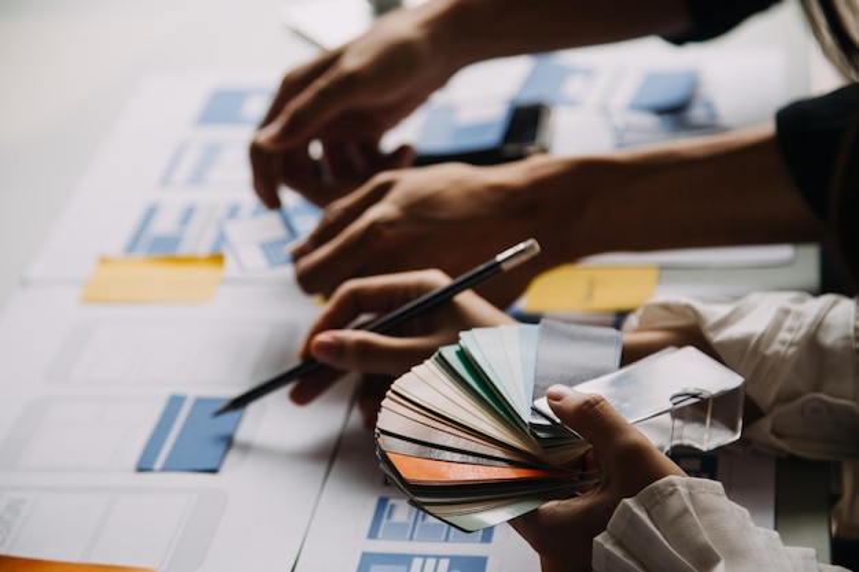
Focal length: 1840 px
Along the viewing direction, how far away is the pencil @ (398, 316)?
Roughly 0.962 m.
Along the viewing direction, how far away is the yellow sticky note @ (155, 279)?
Roughly 1.111 m.
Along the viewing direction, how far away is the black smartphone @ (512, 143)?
Roughly 1.169 m.
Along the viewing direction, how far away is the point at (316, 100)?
Roughly 1.135 m.
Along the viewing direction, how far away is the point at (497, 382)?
Roughly 0.874 m.
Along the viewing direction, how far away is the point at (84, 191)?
Roughly 1.213 m.
